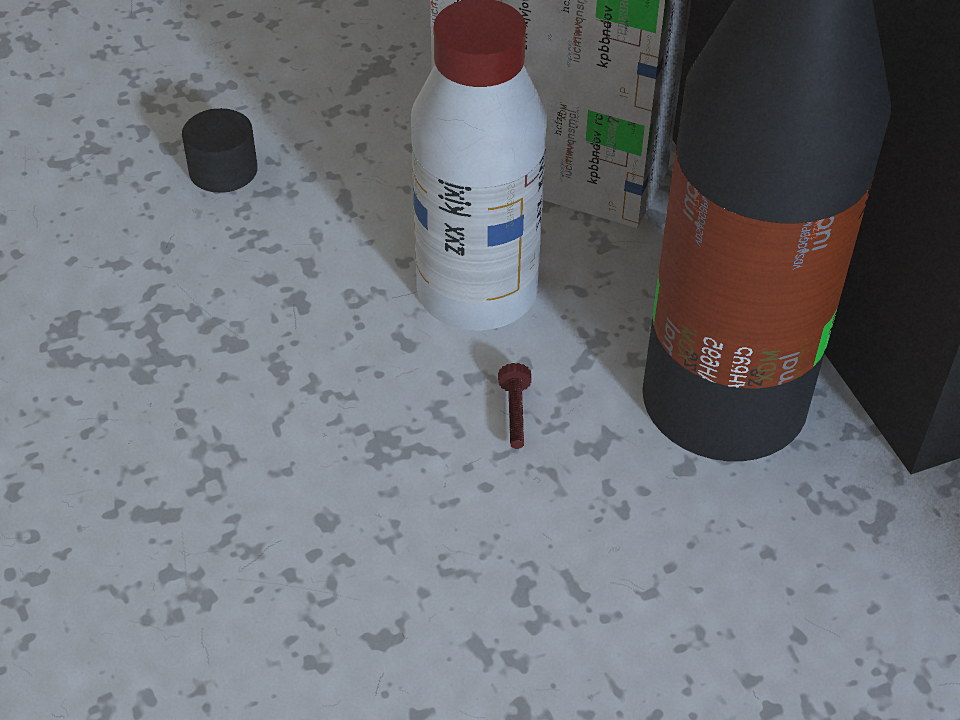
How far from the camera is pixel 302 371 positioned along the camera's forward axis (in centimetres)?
55.0

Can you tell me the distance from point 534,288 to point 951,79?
0.184 metres

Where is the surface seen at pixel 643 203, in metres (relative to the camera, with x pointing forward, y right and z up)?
(0.594, 0.065, 0.062)

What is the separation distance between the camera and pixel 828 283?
1.527ft

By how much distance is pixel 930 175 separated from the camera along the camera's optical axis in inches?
18.08

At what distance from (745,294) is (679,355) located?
1.73 inches

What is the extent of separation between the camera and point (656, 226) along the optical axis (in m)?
0.601

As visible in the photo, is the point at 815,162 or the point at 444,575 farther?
the point at 444,575

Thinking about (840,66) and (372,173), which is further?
(372,173)

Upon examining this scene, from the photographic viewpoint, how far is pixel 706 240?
45.4cm

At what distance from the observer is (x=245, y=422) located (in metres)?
0.534

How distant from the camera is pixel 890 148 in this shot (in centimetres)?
47.7

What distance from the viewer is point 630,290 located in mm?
578

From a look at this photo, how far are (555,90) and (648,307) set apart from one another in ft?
0.293

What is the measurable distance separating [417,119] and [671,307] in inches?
4.22

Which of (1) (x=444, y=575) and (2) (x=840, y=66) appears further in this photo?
(1) (x=444, y=575)

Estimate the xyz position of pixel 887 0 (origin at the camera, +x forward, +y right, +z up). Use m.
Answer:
(0.456, 0.124, 0.109)

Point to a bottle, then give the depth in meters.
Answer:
[478, 170], 0.503 meters
